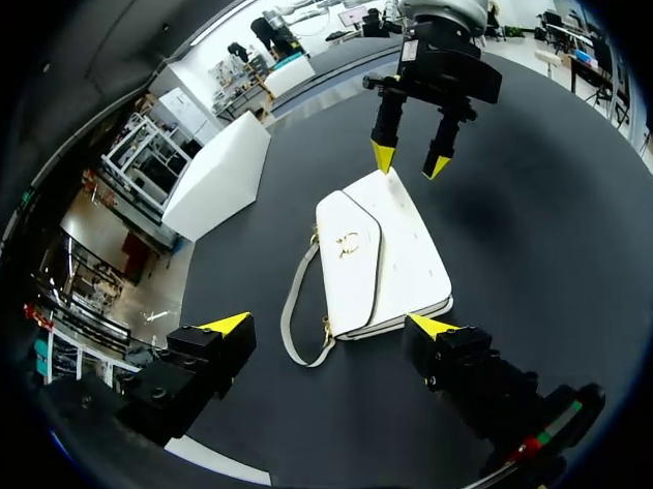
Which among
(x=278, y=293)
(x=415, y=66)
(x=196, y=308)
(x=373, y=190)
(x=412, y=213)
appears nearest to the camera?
(x=415, y=66)

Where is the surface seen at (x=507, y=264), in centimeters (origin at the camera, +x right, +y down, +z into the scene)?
(22.2, 2.5, 20.0)

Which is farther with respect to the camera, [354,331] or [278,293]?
[278,293]

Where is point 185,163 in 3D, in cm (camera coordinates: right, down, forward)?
(-258.0, -146.9, 321.4)

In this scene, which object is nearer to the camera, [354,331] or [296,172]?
[354,331]

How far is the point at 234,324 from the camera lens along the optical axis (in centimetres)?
9.5

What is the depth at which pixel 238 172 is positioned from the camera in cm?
52.4

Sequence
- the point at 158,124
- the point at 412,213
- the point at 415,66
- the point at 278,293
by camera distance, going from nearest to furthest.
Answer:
1. the point at 415,66
2. the point at 412,213
3. the point at 278,293
4. the point at 158,124

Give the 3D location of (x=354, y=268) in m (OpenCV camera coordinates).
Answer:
(0.031, 0.026, 0.240)

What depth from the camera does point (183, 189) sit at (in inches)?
21.12

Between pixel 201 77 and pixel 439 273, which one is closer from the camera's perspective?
pixel 439 273

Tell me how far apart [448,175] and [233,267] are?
0.47m

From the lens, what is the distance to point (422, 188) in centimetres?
31.7

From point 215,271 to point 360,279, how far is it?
40.4 centimetres

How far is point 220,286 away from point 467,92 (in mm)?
538

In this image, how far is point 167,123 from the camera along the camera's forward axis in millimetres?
2939

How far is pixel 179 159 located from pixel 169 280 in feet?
7.15

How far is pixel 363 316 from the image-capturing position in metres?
0.21

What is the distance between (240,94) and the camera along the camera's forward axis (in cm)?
397.7

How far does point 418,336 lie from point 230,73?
5733 mm

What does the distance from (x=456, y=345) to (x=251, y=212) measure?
538mm

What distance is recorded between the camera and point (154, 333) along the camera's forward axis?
223.7 cm

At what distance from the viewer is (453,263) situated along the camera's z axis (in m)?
0.24
